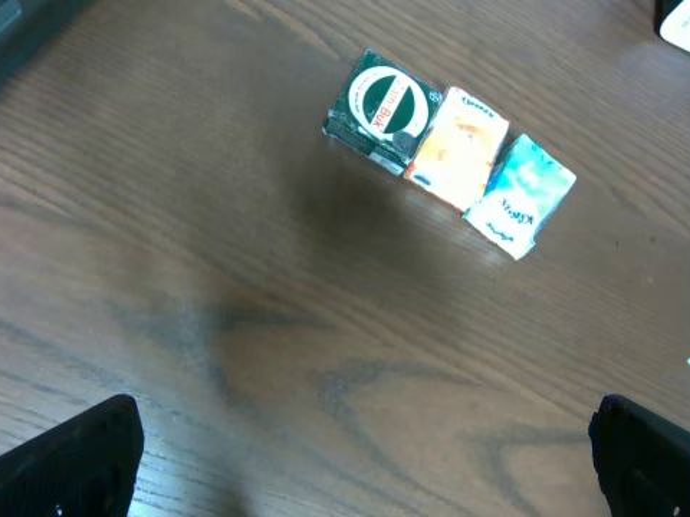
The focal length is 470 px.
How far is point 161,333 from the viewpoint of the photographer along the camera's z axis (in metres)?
0.260

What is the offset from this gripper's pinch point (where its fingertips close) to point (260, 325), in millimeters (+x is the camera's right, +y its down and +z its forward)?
(-51, 5, 179)

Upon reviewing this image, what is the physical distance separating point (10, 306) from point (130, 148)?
10.7 centimetres

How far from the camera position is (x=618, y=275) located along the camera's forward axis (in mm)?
350

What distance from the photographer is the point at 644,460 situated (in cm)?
7.3

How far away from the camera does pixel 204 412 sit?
0.839 feet

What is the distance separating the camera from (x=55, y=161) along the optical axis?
0.267 metres

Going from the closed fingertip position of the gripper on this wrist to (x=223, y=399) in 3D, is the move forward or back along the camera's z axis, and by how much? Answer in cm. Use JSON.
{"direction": "forward", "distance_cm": 16.5}

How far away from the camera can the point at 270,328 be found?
0.275 meters

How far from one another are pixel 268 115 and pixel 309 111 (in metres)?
0.029

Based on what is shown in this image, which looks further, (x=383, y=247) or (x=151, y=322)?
(x=383, y=247)

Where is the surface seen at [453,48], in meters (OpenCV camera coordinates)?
(0.085, -0.165, 0.362)

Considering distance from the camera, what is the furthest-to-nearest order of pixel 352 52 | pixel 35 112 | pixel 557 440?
pixel 352 52 > pixel 557 440 > pixel 35 112

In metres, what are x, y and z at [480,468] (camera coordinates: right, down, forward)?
(0.085, 0.131, 0.286)

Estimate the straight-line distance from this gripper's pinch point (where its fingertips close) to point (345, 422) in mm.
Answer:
188

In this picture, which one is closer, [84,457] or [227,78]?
[84,457]

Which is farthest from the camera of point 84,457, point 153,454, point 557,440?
point 557,440

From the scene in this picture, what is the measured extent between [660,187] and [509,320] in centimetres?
19.8

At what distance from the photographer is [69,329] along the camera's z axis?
249mm

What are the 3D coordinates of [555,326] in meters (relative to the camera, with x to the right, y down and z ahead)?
(0.150, 0.048, 0.325)

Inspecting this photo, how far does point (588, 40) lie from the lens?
1.328 feet

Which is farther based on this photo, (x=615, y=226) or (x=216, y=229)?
(x=615, y=226)

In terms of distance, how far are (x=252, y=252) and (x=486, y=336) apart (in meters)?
0.163

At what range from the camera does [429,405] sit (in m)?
0.288

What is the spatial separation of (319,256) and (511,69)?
0.228 m

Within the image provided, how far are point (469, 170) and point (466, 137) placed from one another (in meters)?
0.022

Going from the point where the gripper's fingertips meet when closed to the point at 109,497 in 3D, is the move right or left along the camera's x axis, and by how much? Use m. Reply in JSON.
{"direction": "left", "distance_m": 0.047}
